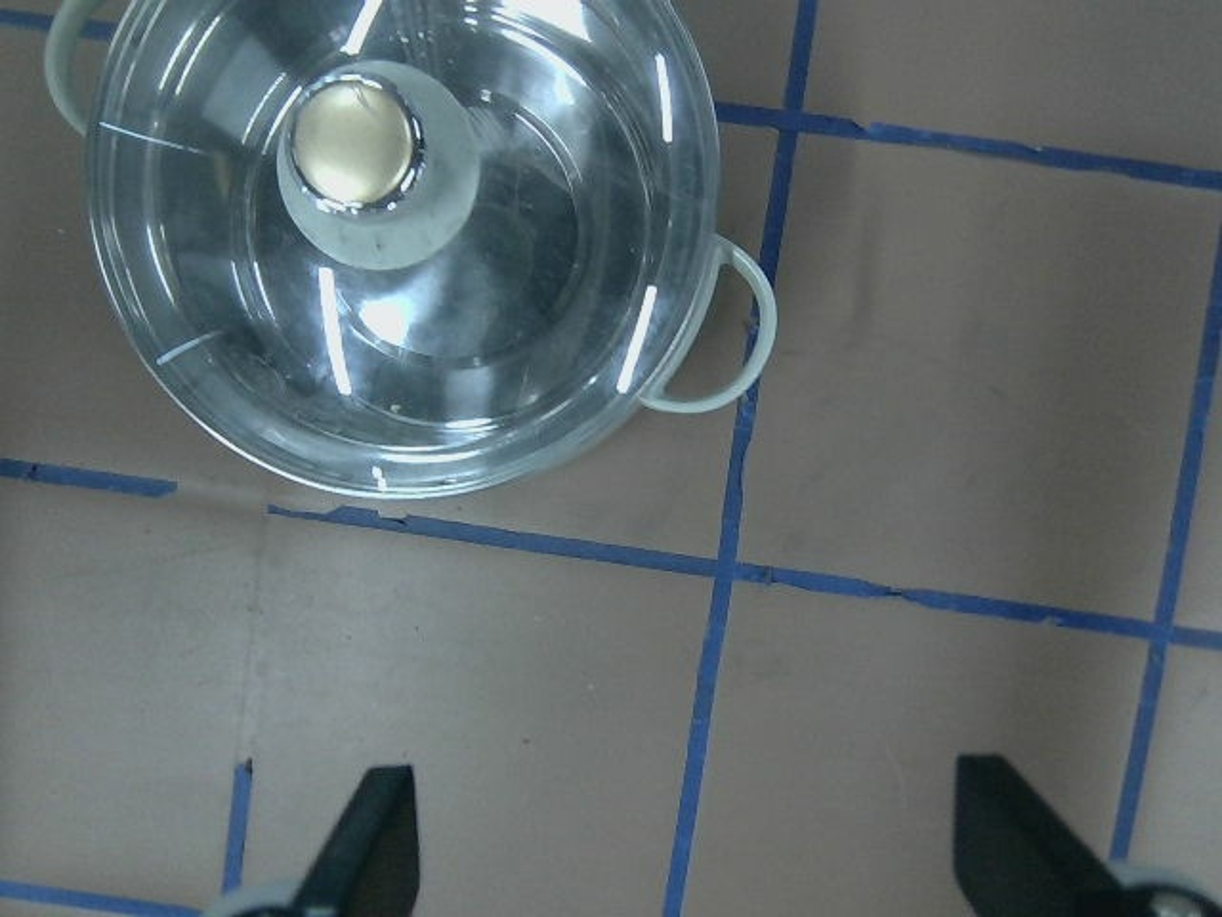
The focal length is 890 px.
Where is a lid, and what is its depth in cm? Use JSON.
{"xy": [405, 230], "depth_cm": 29.6}
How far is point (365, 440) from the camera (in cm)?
35.5
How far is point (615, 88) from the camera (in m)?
0.382
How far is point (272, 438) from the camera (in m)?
0.343
